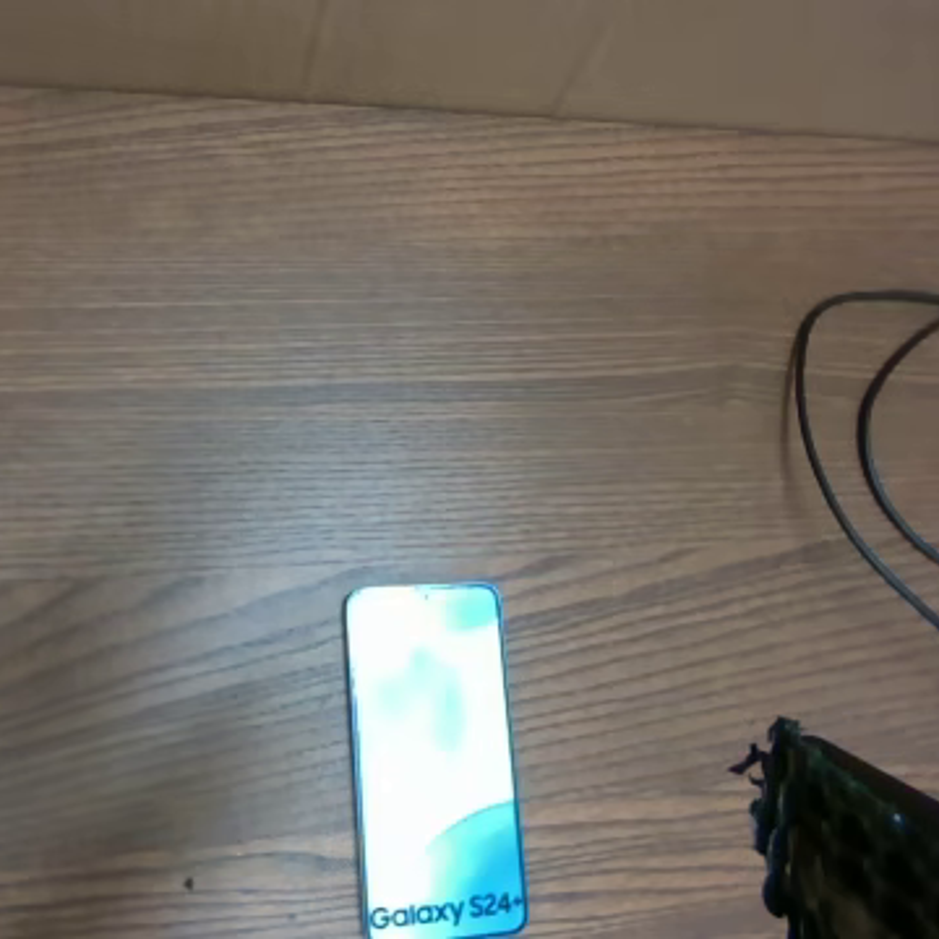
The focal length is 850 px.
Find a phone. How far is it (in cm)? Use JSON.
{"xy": [442, 838], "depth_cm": 37.9}
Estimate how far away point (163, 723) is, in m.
0.376
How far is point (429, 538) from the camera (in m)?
0.418
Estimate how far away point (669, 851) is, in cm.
40.8
